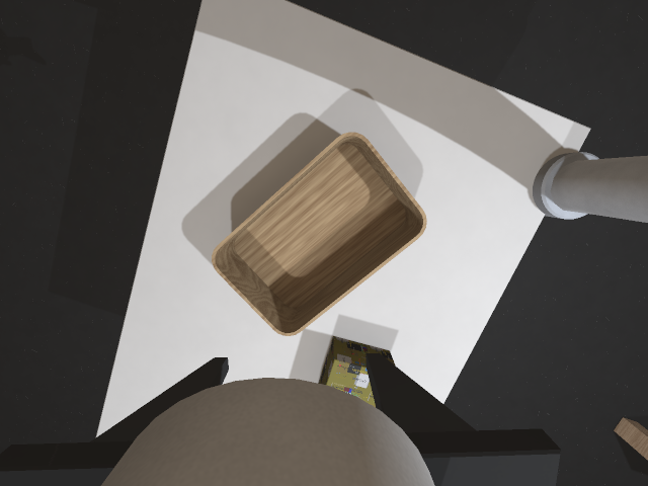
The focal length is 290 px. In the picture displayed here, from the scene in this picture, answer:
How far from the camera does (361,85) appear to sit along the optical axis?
0.385 metres

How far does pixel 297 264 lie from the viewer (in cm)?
43.5

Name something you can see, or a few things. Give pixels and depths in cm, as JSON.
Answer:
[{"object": "box", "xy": [350, 368], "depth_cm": 40.4}, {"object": "bin", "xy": [320, 235], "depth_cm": 42.5}]

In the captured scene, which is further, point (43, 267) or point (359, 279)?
point (43, 267)

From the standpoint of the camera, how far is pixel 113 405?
19.38 inches

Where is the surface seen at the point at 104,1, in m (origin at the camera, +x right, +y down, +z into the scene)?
(-0.705, -0.777, 0.934)

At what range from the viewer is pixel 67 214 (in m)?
1.081

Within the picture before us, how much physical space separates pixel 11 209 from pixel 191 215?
1.172 meters

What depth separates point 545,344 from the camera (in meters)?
1.186

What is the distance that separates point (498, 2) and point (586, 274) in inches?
40.20

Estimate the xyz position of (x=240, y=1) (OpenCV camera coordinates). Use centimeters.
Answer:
(-10.5, -30.4, 36.5)

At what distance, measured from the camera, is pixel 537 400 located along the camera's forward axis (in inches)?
48.90

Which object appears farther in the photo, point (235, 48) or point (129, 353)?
point (129, 353)

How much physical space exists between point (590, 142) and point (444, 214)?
3.334 feet

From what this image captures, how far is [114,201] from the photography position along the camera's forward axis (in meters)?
1.070

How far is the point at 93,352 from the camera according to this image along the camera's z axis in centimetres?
120.3

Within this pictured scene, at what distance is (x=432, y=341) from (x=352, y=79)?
40.6 centimetres

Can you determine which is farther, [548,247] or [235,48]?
[548,247]
